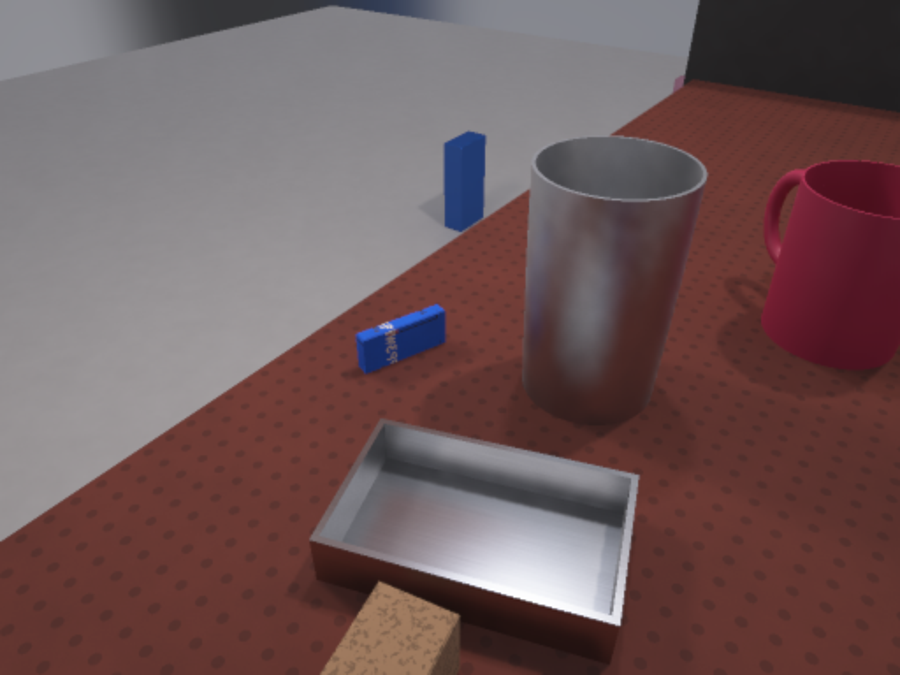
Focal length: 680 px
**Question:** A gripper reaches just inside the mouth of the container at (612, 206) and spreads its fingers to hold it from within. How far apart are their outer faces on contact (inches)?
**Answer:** 3.0

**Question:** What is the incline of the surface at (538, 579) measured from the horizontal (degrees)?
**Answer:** 0

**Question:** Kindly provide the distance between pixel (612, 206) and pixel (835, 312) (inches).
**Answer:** 7.2

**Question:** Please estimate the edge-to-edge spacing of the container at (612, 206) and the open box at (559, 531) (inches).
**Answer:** 2.1

